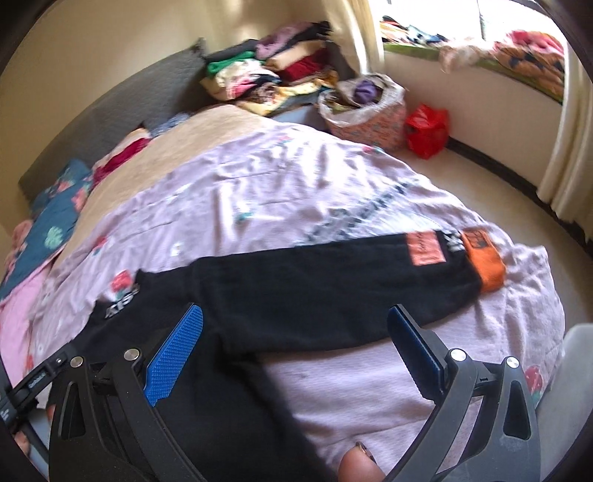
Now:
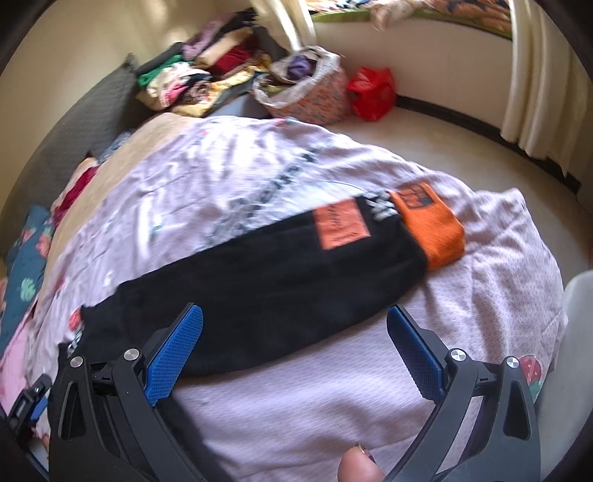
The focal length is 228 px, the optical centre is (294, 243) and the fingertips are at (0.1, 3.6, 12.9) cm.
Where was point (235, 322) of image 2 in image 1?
[340, 309]
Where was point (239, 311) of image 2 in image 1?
[344, 301]
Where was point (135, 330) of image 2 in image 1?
[218, 304]
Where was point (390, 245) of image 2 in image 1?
[458, 270]
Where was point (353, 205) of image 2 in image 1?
[434, 236]
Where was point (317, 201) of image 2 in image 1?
[407, 227]
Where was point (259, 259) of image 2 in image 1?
[362, 262]
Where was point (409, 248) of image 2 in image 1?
[470, 275]
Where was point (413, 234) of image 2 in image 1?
[474, 266]
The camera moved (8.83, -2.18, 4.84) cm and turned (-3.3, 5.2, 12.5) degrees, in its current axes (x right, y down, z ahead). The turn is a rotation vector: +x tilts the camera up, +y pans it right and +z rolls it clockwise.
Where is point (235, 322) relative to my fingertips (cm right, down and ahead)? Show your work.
Same point in image 1: (340, 309)
Lens distortion: too large to triangulate
Depth by eye ≈ 17.9 cm
Right of the camera ≈ -5.0 cm
Down from the camera ≈ 6.6 cm
From the fingertips = (right, down, depth) − fingertips = (-5.0, 6.6, 17.9) − (0.1, 3.6, 12.9) = (-5.1, 3.0, 5.0) cm
Is that point where the fingertips would close? no
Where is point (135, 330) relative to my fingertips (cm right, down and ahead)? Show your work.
Same point in image 1: (218, 304)
Lens distortion: too large to triangulate
Depth by eye ≈ 19.8 cm
Right of the camera ≈ -18.1 cm
Down from the camera ≈ 9.9 cm
From the fingertips = (right, down, depth) − fingertips = (-18.1, 9.9, 19.8) − (0.1, 3.6, 12.9) = (-18.2, 6.3, 6.9) cm
Is that point where the fingertips would close? no
